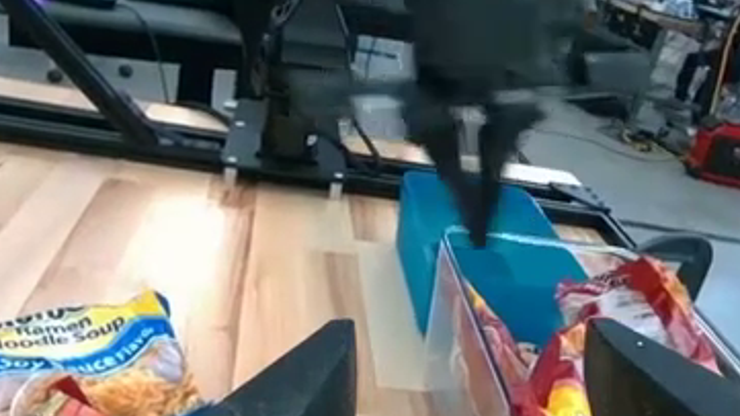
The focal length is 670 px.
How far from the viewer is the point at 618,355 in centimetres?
8.7

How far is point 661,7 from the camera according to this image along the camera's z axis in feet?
12.952

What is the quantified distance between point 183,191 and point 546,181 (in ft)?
1.452

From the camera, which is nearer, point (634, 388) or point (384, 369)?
point (634, 388)

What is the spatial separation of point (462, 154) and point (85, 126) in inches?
19.35

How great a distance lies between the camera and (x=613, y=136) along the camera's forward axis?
4187 mm

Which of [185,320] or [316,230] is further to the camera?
[316,230]

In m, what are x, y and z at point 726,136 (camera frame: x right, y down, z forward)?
(2.014, -0.405, 3.607)

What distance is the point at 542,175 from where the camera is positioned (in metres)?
0.846

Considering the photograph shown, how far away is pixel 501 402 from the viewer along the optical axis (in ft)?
0.988

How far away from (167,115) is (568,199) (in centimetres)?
48.2

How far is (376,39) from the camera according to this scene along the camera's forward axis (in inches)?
45.83

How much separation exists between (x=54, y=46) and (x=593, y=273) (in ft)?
1.716

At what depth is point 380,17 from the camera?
3.671 feet

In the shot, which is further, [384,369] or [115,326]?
[384,369]

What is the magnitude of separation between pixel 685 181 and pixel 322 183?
11.403ft

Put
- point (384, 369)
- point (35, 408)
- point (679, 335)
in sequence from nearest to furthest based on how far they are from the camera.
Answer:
point (35, 408)
point (679, 335)
point (384, 369)

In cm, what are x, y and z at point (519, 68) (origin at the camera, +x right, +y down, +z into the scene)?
(6.7, -6.2, 29.3)

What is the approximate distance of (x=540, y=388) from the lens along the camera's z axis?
0.318 meters

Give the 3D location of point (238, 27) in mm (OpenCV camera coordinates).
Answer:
(-193, -268, 1010)

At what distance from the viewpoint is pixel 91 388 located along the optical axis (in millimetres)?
329

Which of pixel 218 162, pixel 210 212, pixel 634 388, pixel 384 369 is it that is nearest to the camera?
pixel 634 388

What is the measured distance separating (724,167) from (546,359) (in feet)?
12.766
